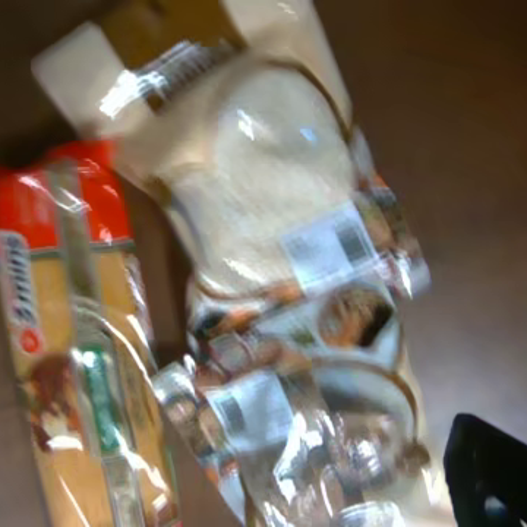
> camera to the white label near (x=330, y=248) distance pls
[1] 0.151 metres
[2] 0.283 metres
2
> Width of the white label near (x=330, y=248) greater than 0.08 metres?
[1] No
[2] Yes
1
